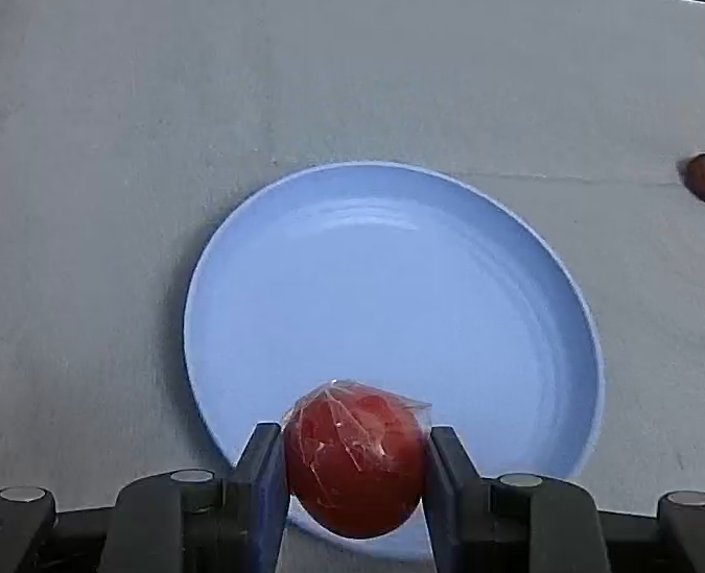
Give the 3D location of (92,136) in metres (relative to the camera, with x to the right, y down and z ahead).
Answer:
(-0.134, -0.077, 0.380)

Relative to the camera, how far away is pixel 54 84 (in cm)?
38.2

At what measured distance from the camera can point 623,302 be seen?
0.42 meters

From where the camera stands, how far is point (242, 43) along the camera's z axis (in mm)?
449

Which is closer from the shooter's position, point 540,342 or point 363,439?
point 363,439

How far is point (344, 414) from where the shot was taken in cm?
13.7

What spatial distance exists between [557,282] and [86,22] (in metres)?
0.30

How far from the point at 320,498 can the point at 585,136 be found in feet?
1.31

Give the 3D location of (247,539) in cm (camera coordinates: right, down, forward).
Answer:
(-1.4, 3.3, 9.8)

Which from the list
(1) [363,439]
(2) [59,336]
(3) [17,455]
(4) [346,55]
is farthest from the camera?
(4) [346,55]

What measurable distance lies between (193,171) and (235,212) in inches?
2.00

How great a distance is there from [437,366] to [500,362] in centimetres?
3.3

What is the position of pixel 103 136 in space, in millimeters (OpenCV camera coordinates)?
(-129, -77, 383)

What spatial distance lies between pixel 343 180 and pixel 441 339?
0.09 metres

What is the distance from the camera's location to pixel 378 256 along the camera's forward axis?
386mm

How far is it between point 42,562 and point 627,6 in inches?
23.16

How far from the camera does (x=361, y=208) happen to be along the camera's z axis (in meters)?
0.39

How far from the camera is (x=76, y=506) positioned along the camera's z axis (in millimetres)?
286

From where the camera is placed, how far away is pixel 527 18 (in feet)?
1.69

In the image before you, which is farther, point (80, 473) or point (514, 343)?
point (514, 343)

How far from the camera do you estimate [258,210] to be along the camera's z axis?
14.34 inches

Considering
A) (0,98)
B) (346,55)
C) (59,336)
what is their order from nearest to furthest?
(59,336), (0,98), (346,55)

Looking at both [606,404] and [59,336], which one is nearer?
[59,336]
